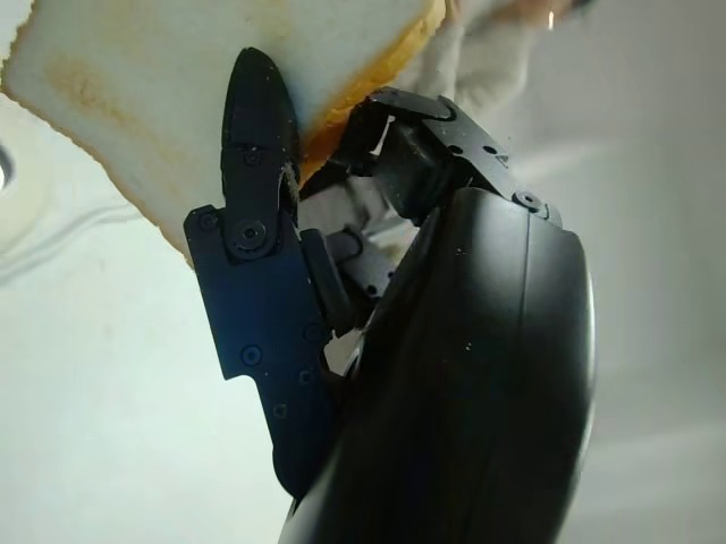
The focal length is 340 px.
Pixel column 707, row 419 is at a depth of 37.2 in.
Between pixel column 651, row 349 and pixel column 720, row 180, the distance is 20.9 in.
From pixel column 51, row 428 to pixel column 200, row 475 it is 7.0 in.
